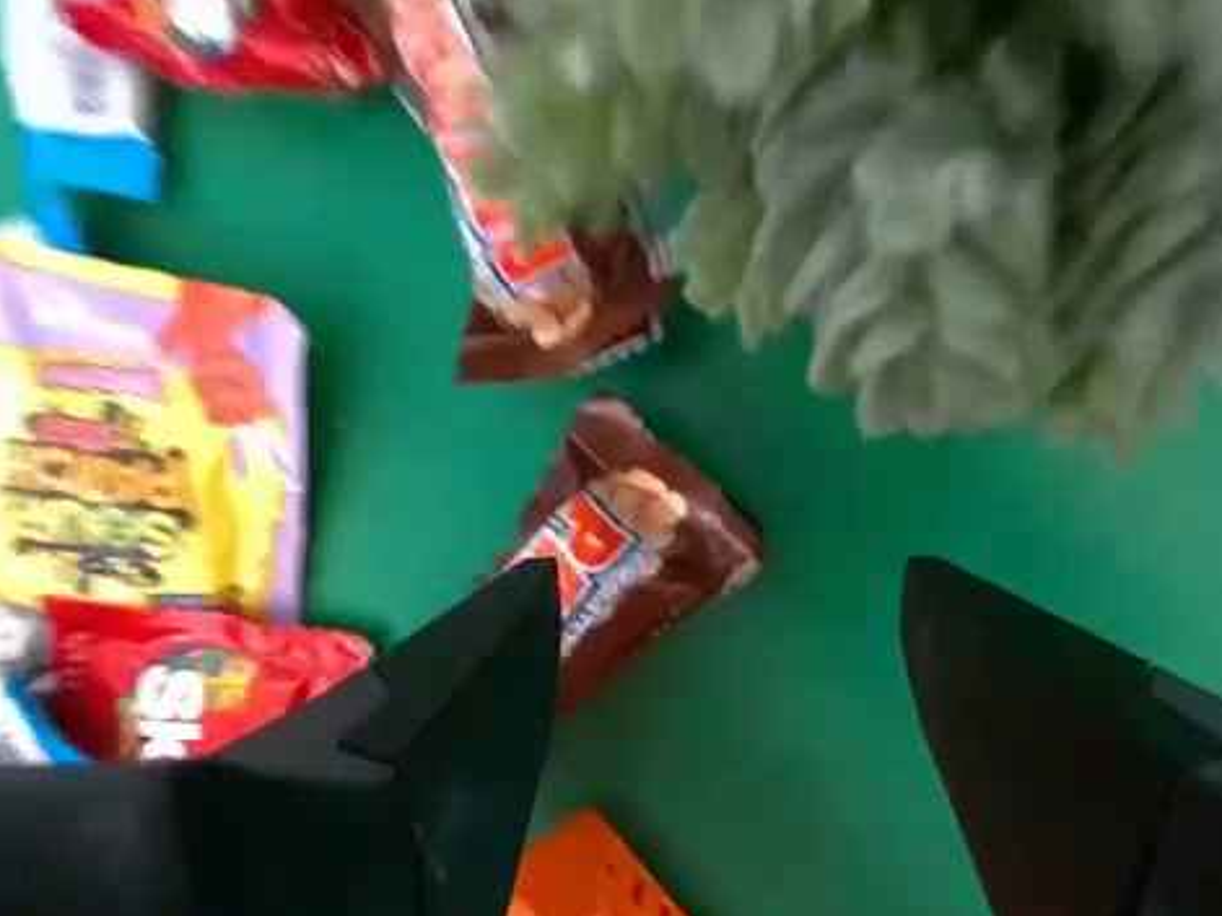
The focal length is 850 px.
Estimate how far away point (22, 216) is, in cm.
18.9
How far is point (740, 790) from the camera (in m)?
0.16
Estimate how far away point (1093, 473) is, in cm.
14.5
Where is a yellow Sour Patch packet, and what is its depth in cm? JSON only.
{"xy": [131, 424], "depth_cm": 17.1}
